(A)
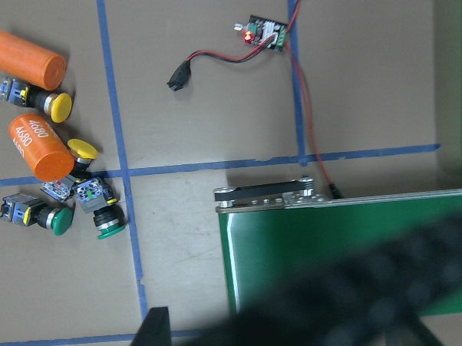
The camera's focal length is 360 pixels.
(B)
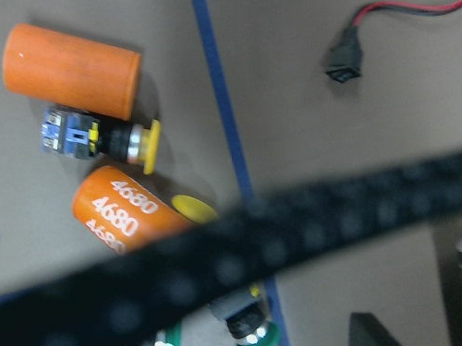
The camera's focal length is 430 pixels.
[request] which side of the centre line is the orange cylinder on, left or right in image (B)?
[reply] left
